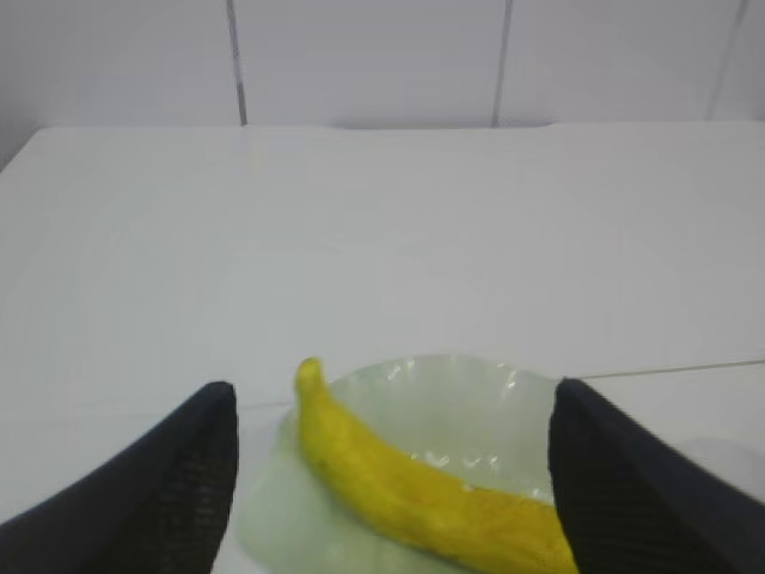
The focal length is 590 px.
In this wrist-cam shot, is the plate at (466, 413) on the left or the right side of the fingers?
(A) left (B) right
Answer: (B)
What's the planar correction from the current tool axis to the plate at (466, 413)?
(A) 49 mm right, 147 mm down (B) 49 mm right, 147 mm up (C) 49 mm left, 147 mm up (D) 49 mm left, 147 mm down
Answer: (A)
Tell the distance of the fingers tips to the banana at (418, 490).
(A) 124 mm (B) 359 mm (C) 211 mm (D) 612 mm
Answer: (C)
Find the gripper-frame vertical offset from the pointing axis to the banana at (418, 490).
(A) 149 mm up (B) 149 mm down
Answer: (B)
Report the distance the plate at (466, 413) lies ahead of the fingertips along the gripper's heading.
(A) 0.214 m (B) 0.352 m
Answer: (A)
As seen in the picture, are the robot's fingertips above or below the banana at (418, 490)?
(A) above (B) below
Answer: (A)
